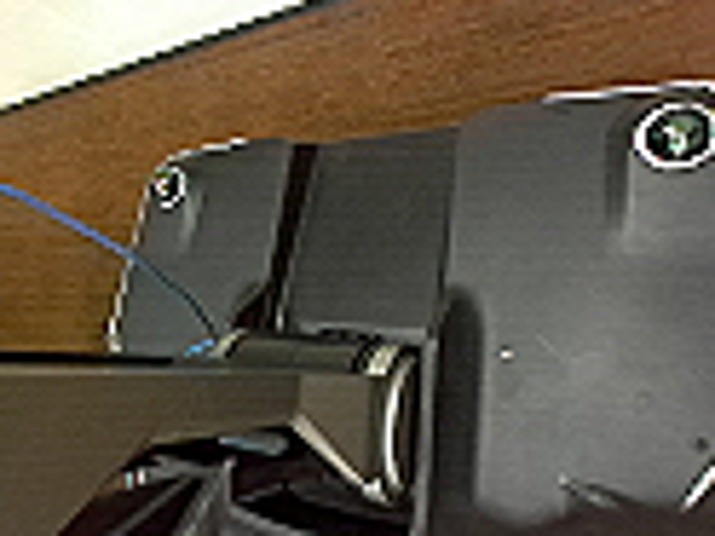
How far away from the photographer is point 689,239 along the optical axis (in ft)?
1.366

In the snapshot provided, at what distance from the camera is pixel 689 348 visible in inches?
15.74

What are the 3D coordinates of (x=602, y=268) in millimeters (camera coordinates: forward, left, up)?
(434, -195, 0)

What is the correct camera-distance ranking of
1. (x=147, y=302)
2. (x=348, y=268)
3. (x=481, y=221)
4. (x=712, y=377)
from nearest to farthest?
(x=712, y=377) < (x=481, y=221) < (x=348, y=268) < (x=147, y=302)

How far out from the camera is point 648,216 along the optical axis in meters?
0.430

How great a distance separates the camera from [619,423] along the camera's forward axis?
40.3cm

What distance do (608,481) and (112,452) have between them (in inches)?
13.83

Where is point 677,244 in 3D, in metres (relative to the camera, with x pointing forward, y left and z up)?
(0.418, -0.243, 0.018)

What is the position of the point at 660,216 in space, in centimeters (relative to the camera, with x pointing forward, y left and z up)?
(42.7, -23.6, 4.1)

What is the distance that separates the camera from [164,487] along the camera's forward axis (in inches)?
4.99

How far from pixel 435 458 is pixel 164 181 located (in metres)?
0.466

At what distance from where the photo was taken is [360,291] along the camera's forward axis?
54.1 cm

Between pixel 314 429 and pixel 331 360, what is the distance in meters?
0.080

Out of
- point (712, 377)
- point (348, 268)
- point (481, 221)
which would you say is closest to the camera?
point (712, 377)

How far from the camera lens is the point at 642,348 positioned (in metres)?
0.411

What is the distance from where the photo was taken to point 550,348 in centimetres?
43.0

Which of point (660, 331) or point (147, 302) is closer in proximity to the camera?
point (660, 331)

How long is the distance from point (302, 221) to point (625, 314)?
13.26 inches

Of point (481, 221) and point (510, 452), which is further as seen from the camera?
point (481, 221)

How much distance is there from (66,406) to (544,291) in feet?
1.216

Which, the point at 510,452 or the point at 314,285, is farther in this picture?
the point at 314,285

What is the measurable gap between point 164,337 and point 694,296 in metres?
0.517

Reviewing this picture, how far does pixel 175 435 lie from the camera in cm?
22.7
